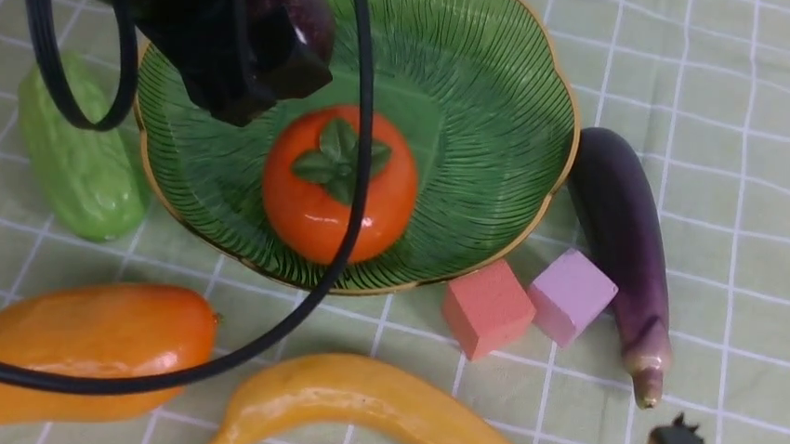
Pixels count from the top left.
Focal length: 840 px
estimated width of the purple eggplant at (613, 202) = 3.5 cm
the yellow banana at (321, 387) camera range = 41.2 cm
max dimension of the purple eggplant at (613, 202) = 15.0 cm
